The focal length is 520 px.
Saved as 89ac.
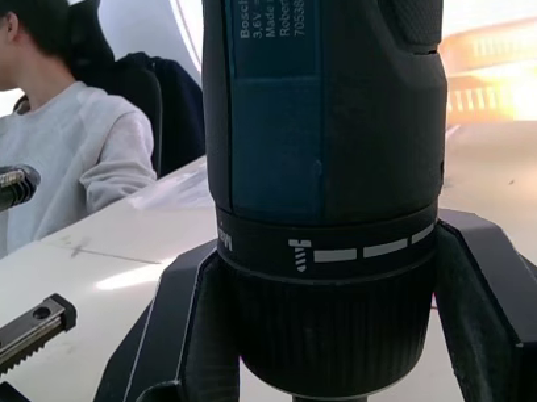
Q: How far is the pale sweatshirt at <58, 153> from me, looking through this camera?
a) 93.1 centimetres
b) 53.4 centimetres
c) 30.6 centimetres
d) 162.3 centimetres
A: a)
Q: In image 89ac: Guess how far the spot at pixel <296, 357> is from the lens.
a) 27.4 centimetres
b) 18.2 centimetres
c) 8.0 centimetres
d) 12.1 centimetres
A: c)
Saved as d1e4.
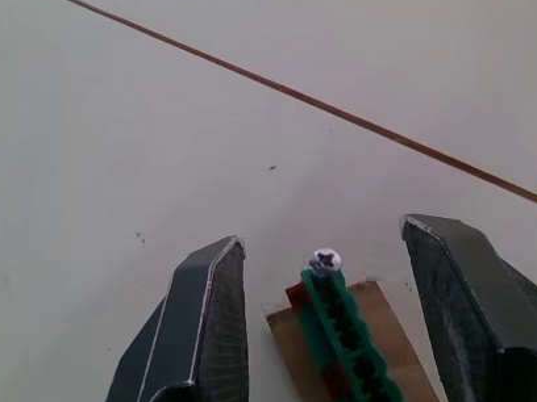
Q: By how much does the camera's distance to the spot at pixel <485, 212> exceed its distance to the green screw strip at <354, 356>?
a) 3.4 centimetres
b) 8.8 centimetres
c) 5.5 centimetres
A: a)
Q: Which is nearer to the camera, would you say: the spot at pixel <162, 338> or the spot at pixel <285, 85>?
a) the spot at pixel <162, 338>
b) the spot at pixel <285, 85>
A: a)
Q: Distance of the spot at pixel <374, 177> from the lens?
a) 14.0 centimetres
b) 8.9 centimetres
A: a)
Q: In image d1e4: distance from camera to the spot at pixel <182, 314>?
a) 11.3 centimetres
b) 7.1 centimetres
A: b)
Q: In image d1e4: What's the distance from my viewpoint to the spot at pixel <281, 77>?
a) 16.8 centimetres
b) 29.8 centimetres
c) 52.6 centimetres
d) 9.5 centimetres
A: a)
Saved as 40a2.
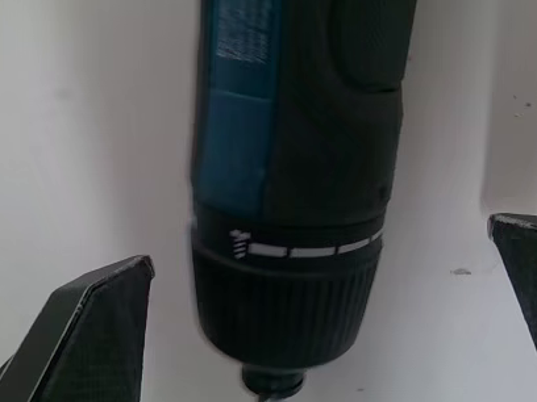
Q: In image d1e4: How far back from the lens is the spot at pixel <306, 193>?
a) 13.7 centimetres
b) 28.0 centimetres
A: a)
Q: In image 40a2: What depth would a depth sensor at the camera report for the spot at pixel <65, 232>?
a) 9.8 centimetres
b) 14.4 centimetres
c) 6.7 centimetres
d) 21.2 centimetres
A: b)
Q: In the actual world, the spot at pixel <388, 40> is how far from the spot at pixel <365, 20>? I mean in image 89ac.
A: 0.4 centimetres
